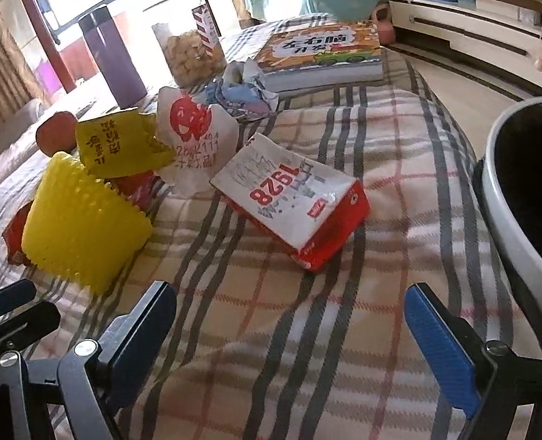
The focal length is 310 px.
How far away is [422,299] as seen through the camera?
0.093 metres

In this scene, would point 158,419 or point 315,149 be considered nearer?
point 158,419

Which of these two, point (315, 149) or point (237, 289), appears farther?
point (315, 149)

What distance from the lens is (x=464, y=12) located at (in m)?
0.944

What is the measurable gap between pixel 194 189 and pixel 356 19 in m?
1.722

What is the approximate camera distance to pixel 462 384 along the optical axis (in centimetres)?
6.1

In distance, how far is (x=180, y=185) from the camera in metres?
0.222

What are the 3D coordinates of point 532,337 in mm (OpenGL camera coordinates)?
(109, -53, -87)

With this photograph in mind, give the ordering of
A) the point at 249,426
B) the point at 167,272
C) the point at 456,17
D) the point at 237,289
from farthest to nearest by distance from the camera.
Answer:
the point at 456,17 → the point at 167,272 → the point at 237,289 → the point at 249,426

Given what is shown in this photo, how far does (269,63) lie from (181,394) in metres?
0.336

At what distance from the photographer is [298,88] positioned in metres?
0.296

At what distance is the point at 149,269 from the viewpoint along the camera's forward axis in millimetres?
199

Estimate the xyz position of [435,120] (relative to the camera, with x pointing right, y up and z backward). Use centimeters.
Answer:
(12.1, 7.2, -19.5)

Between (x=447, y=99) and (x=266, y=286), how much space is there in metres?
1.273

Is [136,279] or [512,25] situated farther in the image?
[512,25]

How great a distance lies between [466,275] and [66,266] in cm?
23.0

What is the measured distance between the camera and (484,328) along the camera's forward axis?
10.4 centimetres

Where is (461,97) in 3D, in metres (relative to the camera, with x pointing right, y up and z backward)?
(0.797, 0.507, -1.037)

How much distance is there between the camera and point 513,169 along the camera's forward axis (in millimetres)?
163

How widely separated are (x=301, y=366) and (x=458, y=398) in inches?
3.06

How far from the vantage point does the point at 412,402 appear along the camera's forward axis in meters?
0.098

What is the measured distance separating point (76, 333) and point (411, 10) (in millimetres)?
1839

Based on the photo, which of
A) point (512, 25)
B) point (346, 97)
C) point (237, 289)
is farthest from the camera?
point (512, 25)
